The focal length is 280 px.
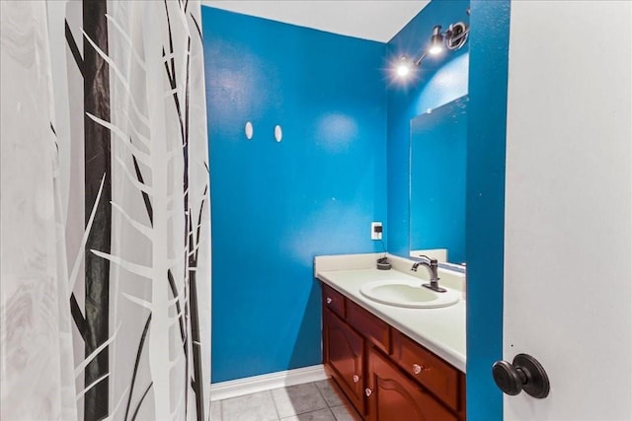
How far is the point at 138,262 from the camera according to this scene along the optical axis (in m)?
0.42

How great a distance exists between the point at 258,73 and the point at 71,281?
176 centimetres

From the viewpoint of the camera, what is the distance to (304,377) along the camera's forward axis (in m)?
1.94

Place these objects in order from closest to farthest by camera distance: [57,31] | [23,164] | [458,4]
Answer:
[23,164] → [57,31] → [458,4]

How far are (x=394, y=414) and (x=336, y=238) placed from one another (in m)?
1.07

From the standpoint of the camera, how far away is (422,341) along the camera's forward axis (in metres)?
0.94

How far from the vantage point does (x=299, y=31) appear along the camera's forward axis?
188 cm

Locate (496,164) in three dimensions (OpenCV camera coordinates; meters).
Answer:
(0.39, -0.10, 0.61)

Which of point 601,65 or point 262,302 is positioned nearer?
point 601,65

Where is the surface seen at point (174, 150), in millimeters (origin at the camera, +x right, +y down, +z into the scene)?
(-244, -104, 480)

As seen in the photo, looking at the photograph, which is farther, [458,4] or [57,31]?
[458,4]

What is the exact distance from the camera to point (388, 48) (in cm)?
205

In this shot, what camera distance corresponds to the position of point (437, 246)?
5.51 ft

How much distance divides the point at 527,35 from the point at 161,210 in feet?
2.38

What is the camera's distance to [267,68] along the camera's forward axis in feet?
6.02

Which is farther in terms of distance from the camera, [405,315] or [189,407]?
[405,315]

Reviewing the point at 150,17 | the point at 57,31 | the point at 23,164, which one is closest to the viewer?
the point at 23,164

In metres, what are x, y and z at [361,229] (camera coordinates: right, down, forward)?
(0.34, 0.14, 2.05)

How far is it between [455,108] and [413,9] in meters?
0.72

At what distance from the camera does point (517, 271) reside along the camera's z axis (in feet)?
1.79

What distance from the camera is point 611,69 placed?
399mm

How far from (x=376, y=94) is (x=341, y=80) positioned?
0.29 m

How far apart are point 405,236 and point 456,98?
2.93 ft
